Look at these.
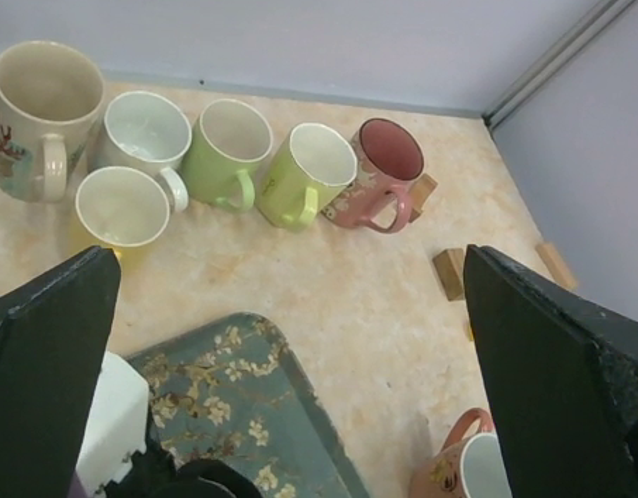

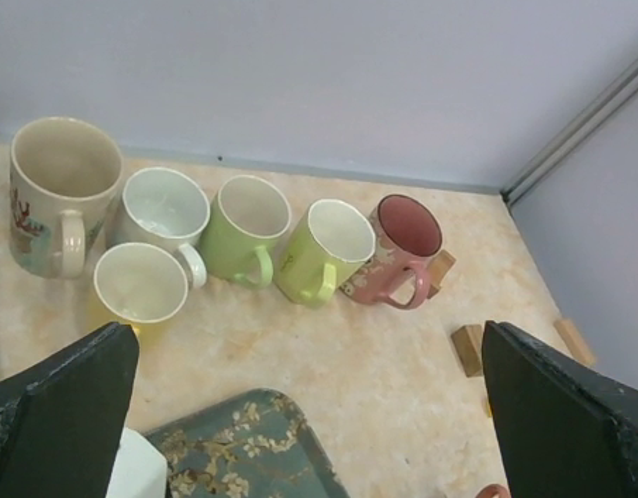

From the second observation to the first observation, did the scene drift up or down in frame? up
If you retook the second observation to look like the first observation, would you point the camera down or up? down
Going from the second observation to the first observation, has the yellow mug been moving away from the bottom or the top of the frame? the bottom
